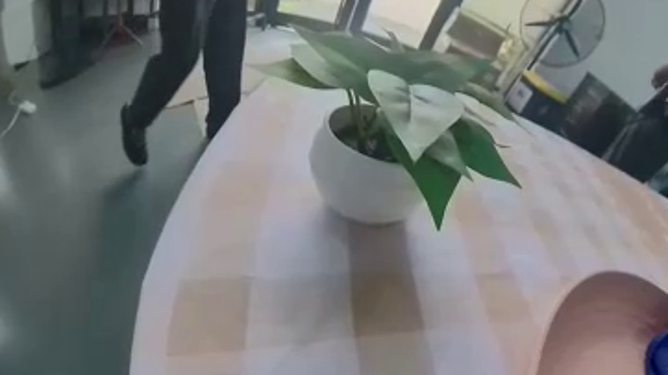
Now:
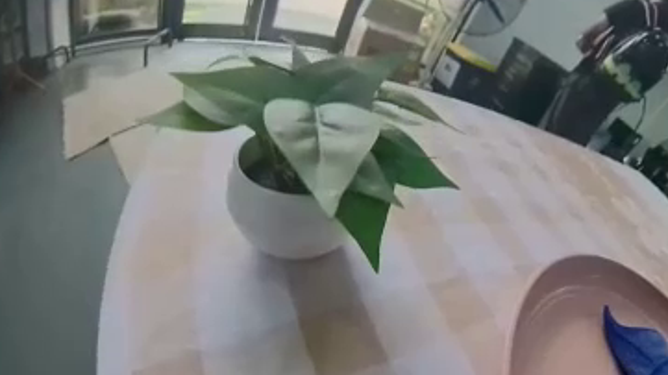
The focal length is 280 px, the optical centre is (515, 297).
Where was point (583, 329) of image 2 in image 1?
[617, 347]
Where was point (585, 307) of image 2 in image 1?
[621, 326]
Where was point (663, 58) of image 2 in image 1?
out of view
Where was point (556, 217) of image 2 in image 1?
[606, 241]
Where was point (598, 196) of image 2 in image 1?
[650, 231]
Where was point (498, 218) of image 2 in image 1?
[551, 230]
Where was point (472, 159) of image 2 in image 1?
[534, 174]
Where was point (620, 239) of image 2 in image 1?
[667, 275]
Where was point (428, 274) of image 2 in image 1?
[477, 264]
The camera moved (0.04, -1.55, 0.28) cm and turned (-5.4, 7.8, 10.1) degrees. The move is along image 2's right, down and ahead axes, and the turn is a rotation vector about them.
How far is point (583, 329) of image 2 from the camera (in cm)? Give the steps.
Same point in image 1: (617, 347)
Lens distortion: small
Without the rotation = (617, 347) rotated by (5.4, -7.8, -10.1) degrees = (580, 304)
Disparity in y = 304 - 329 = -25 px
Pixels from centre = 304 - 297 = 7 px
Depth = (focal length * move down - pixels from centre * move ahead) / disparity = (280 * (-1.55) - 7 * 0.28) / (-25) = (-434 - 1.96) / (-25) = -435.96 / (-25) = 17.4 cm
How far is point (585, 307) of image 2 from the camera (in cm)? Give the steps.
Same point in image 1: (621, 326)
Lens distortion: small
Without the rotation = (621, 326) rotated by (5.4, -7.8, -10.1) degrees = (580, 284)
Disparity in y = 284 - 307 = -23 px
Pixels from centre = 284 - 297 = -13 px
Depth = (focal length * move down - pixels from centre * move ahead) / disparity = (280 * (-1.55) - (-13) * 0.28) / (-23) = (-434 - (-3.64)) / (-23) = -430.36 / (-23) = 18.7 cm
